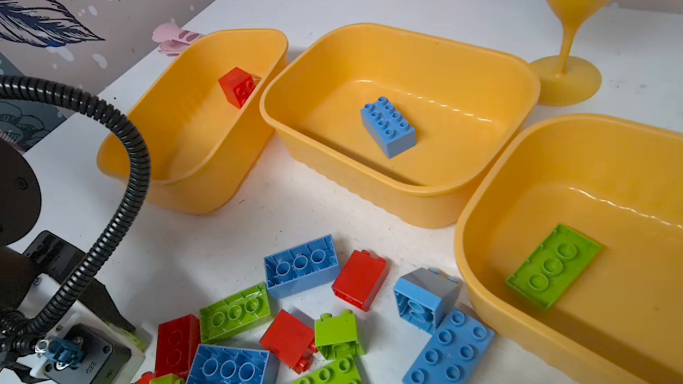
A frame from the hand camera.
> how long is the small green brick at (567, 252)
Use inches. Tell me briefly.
Around 2.5 in long.
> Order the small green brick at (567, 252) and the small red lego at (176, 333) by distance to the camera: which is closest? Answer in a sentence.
The small green brick sits closer.
